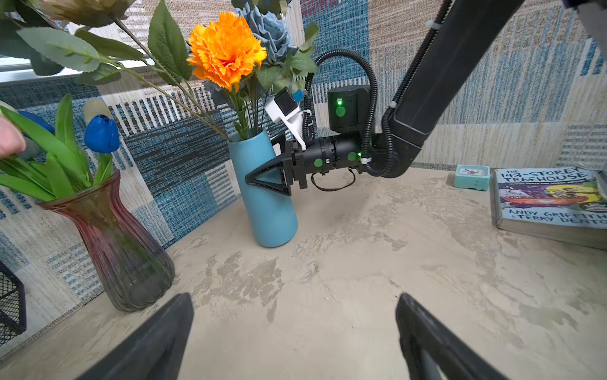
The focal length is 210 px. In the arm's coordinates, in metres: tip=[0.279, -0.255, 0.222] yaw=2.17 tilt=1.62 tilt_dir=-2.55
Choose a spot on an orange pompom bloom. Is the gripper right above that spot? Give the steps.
Orange pompom bloom: pixel (226, 49)
Going straight down, the gripper lands: below the picture
Offset right in the picture ≈ -0.053 m
Offset up in the picture ≈ 0.253 m
Picture right, in the arm's axes = (cos(yaw), sin(yaw)) = (cos(2.17), sin(2.17)) = (-0.564, 0.826)
Picture up, in the arm's axes = (-sin(yaw), cos(yaw)) = (-0.826, -0.564)
Move = offset right × picture right + offset up × picture up = -0.053 × (-0.564, 0.826) + 0.253 × (-0.826, -0.564) = (-0.179, -0.186) m
Target = tip + move = (0.279, -0.255) + (-0.179, -0.186) = (0.100, -0.441) m
Length of the move = √((-0.179)² + (-0.186)²) = 0.258 m
Lined up (within 0.02 m)? 0.258 ≥ 0.02, so no
